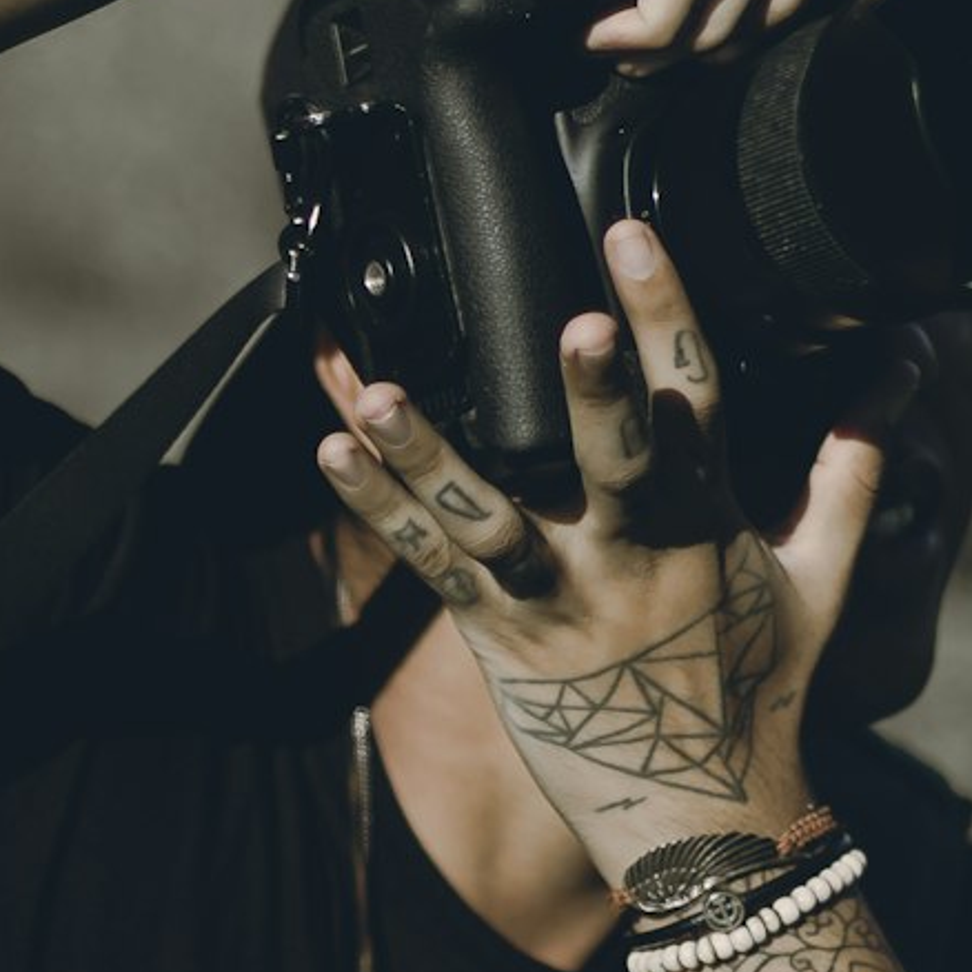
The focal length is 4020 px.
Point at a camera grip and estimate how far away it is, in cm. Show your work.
Location: (509, 254)
Endpoints: (476, 29), (531, 480)
Apparent span = √((531 - 476)² + (480 - 29)²) = 454 px
Actual span ≈ 10.1 cm
Distance = focal length · actual span / apparent span = 4020 · 10.1 / 454 = 89.4 cm
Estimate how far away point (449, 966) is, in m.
1.02
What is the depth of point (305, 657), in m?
1.03
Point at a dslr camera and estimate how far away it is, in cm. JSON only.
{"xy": [711, 156], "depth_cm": 92.1}
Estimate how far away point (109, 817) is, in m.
1.00
